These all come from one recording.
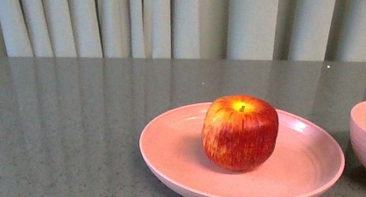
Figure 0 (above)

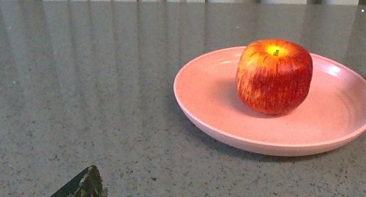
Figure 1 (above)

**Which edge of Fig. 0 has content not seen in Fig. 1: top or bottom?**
top

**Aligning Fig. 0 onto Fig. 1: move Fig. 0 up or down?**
up

